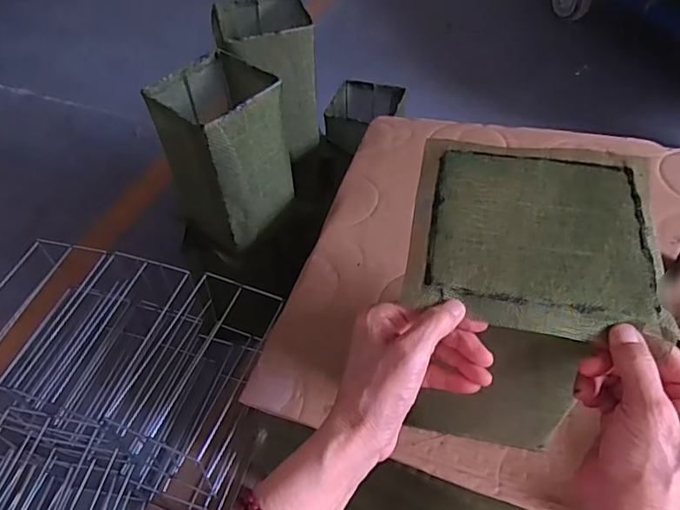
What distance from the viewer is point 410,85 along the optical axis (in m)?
1.693

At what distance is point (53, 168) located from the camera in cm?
150.6

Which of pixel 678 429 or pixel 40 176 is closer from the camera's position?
pixel 678 429

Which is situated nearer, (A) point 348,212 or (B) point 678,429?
(B) point 678,429

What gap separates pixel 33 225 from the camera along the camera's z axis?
1.409m

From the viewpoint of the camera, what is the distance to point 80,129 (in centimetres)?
154.0

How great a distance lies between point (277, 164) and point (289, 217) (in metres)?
0.301

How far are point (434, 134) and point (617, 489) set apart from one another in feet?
2.050

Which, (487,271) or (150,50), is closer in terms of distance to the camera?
(487,271)

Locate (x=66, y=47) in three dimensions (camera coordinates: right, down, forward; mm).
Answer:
(-831, -632, 1503)

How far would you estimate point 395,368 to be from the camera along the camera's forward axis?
0.312m

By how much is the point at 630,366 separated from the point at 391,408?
14.4 cm

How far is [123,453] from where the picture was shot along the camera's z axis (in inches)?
28.59

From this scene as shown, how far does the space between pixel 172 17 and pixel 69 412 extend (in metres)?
1.468

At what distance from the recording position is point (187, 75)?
2.393 feet

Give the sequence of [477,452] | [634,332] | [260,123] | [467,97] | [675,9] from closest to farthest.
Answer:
[634,332]
[477,452]
[260,123]
[675,9]
[467,97]

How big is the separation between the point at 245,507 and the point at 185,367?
545 mm

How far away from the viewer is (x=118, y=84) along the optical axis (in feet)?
5.357

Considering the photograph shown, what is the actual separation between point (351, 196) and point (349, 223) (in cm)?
5.4

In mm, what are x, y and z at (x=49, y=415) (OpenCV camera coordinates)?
(-436, 242, 739)

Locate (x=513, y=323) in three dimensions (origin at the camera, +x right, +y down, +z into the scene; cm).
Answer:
(11.2, 4.5, 34.8)

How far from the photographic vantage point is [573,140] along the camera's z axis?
2.630ft

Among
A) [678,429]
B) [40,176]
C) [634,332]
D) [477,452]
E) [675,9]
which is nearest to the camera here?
[678,429]
